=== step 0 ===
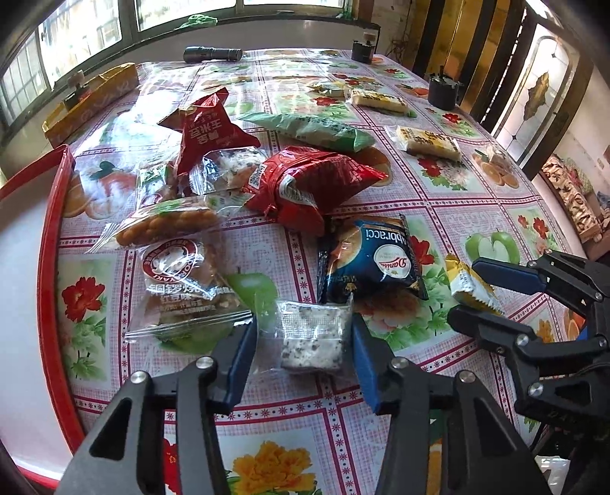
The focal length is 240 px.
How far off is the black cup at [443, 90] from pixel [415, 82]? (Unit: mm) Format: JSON {"result_mm": 141}
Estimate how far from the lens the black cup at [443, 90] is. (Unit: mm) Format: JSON {"result_mm": 281}
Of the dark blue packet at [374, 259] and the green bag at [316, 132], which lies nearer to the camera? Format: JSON {"result": "dark blue packet"}
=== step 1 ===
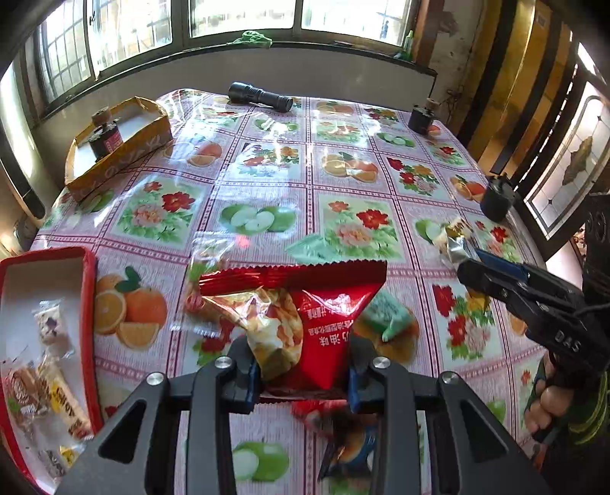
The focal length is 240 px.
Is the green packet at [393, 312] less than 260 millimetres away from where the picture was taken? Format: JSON {"result": true}
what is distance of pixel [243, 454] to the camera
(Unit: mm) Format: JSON {"result_mm": 135}
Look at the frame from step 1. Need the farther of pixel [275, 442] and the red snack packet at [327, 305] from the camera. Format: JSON {"result": "pixel [275, 442]"}
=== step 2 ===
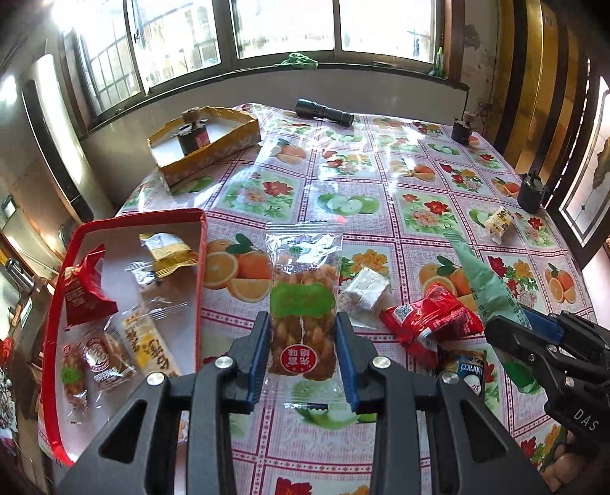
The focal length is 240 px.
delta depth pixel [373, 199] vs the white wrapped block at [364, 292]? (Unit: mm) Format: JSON {"result_mm": 108}
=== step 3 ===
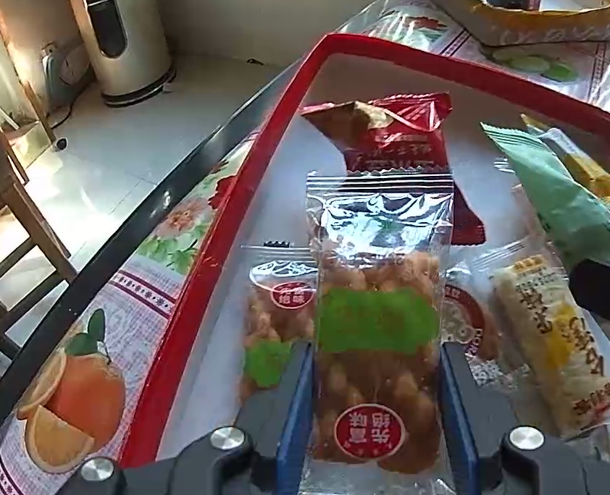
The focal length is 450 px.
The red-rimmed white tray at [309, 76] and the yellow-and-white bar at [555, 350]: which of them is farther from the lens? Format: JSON {"result": "red-rimmed white tray"}
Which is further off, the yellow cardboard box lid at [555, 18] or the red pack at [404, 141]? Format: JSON {"result": "yellow cardboard box lid"}
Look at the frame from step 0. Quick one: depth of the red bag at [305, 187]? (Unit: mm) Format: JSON {"result_mm": 128}
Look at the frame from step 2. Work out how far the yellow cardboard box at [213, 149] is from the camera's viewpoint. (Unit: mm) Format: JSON {"result_mm": 325}
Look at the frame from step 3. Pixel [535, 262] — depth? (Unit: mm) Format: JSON {"result_mm": 182}
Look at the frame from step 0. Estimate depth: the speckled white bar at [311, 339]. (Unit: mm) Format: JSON {"result_mm": 105}
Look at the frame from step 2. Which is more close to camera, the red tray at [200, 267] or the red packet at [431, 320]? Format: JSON {"result": "red packet"}
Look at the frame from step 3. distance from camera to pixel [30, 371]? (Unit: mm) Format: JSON {"result_mm": 229}
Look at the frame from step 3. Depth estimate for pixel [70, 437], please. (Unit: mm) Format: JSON {"result_mm": 167}
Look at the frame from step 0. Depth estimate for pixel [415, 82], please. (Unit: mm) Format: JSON {"result_mm": 378}
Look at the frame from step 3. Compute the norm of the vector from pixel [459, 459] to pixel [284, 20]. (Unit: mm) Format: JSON {"result_mm": 1800}
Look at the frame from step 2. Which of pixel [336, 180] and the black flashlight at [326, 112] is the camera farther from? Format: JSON {"result": "black flashlight at [326, 112]"}
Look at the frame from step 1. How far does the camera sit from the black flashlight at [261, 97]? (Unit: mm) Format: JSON {"result_mm": 426}
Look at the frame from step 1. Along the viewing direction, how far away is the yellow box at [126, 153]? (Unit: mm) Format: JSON {"result_mm": 234}
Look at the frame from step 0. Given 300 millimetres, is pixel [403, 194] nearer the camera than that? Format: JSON {"result": true}
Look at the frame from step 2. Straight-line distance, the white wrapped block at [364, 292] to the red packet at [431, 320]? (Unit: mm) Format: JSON {"result_mm": 69}
